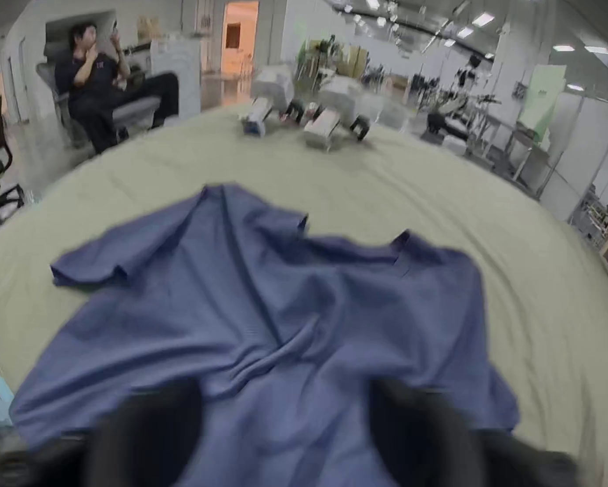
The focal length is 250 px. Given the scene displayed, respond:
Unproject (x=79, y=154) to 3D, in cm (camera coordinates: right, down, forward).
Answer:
(-164.8, -72.2, 127.9)

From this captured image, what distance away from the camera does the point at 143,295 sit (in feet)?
0.659

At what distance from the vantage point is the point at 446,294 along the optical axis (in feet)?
0.840

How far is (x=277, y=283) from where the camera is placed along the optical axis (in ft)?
0.754

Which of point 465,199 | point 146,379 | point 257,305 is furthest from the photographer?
point 465,199

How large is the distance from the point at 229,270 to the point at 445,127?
157.70 inches

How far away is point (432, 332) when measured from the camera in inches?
8.32

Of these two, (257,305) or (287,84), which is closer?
(257,305)

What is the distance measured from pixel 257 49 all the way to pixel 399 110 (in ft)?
12.481

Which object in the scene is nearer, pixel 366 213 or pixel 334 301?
pixel 334 301

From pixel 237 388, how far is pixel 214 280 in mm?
110

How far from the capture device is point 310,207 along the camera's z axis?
36.0cm

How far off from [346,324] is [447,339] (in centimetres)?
10.6

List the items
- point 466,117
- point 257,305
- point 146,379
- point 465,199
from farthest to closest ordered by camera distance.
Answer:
1. point 466,117
2. point 465,199
3. point 257,305
4. point 146,379

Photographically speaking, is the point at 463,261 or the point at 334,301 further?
the point at 463,261

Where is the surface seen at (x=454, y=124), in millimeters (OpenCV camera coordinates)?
(2239, -1800, 3038)

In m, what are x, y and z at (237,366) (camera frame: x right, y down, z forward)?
(-0.047, 0.087, 0.158)

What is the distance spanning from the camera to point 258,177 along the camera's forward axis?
40.7 cm

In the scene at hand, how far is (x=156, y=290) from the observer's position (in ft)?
0.688

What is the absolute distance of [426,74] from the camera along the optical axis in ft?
15.752

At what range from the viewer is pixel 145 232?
0.248 meters

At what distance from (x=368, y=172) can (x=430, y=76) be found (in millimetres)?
6573

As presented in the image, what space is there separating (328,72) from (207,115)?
4.866 meters
